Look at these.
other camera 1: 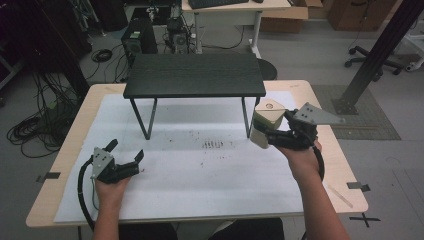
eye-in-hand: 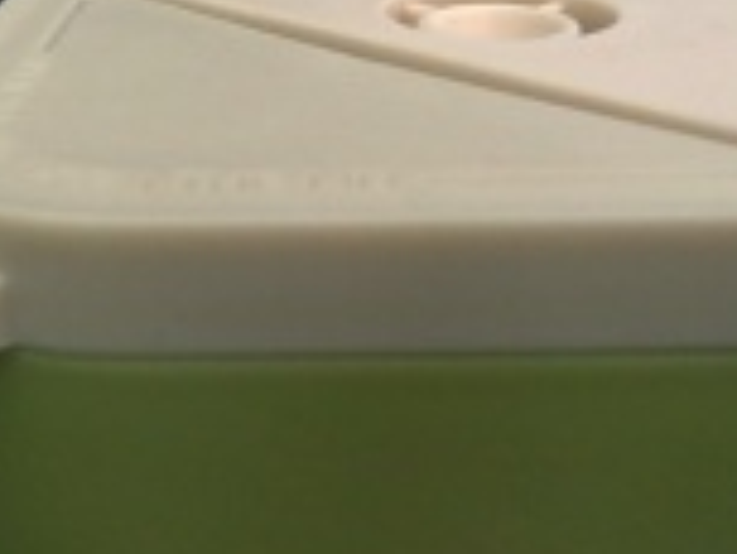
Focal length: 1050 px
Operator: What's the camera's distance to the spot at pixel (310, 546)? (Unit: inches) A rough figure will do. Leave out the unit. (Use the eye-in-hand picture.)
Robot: 2
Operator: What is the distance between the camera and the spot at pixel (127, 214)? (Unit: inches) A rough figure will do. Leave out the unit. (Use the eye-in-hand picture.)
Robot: 2
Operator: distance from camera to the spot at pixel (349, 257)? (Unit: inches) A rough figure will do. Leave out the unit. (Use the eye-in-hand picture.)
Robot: 2
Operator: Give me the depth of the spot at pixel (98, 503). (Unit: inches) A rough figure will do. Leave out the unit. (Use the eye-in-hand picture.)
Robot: 2
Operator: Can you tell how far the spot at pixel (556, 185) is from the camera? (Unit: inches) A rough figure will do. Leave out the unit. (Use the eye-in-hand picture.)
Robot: 2
